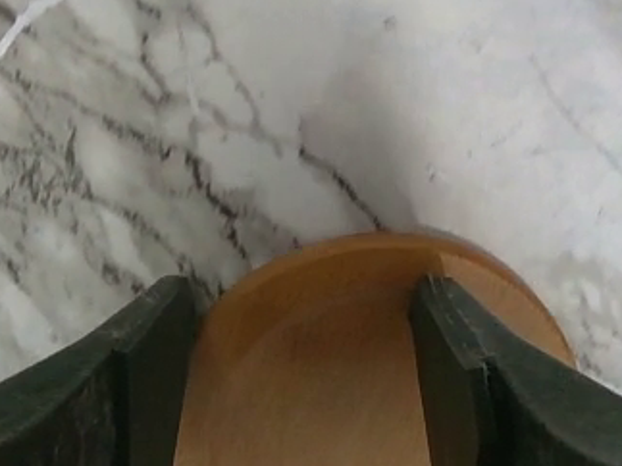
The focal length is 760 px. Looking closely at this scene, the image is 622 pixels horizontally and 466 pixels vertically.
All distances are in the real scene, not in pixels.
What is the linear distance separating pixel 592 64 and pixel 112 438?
0.111m

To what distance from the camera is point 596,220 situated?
0.156 m

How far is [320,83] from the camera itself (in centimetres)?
14.5

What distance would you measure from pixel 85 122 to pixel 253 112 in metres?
0.032

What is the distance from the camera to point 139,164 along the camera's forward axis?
0.148 meters

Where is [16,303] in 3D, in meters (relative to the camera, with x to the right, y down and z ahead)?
(-0.059, 0.014, 0.156)

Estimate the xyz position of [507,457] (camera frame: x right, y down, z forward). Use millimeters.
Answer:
(19, 22, 75)

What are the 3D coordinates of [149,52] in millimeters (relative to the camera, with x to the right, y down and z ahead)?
(-30, -34, 142)

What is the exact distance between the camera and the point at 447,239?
154 mm

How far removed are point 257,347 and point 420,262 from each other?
3.7 cm

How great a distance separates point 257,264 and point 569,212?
65mm

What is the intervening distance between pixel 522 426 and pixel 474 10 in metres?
0.089

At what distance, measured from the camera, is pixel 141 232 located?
0.152 metres

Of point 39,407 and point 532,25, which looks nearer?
point 39,407

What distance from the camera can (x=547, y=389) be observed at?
3.47 inches

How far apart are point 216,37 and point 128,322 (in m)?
0.057

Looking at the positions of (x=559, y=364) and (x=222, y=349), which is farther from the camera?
(x=222, y=349)

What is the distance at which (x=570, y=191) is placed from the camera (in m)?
0.154

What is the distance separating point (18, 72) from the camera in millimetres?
142

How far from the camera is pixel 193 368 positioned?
0.155 metres

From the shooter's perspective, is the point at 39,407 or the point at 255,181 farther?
the point at 255,181
